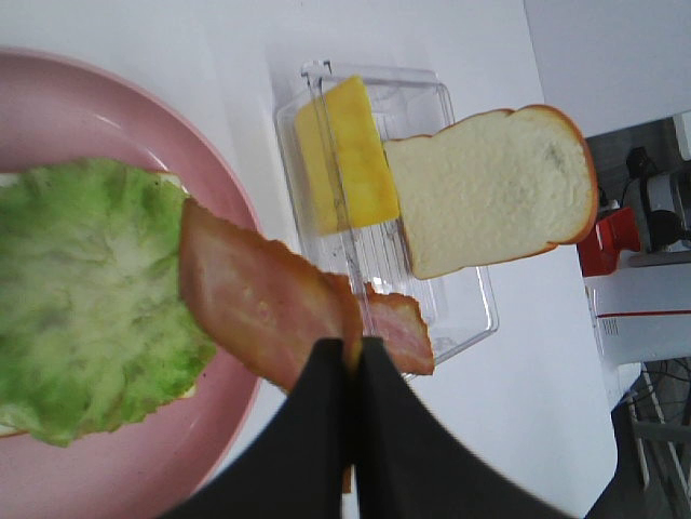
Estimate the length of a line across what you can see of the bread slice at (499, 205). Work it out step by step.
Physical span ≈ 9.9 cm
Edges: (479, 115), (511, 258)
Span in the image = √((511 − 479)² + (258 − 115)²) = 147 px
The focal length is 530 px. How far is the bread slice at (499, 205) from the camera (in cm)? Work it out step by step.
Depth = focal length × physical span / span in the image = 530 × 9.9 / 147 = 35.7 cm
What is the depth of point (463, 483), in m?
0.066
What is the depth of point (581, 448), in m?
0.566
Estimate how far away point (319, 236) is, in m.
0.329
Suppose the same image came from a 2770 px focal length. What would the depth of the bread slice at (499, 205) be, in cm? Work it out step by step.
Depth = focal length × physical span / span in the image = 2770 × 9.9 / 147 = 186.6 cm
